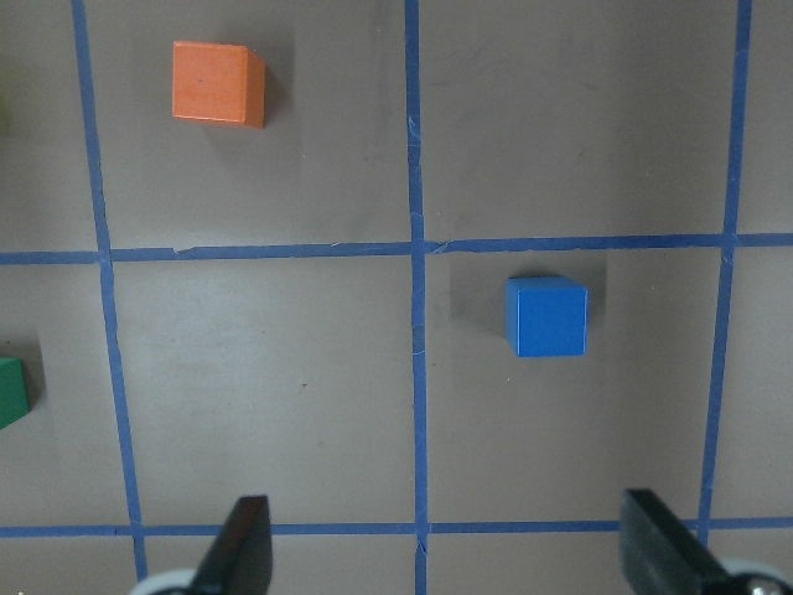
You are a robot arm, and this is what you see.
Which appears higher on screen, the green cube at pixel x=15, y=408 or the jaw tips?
The green cube at pixel x=15, y=408
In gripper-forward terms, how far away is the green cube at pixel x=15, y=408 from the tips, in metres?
Roughly 0.295 m
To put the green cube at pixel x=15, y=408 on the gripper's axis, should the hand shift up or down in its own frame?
Down
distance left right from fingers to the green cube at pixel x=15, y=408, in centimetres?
32.1 cm left
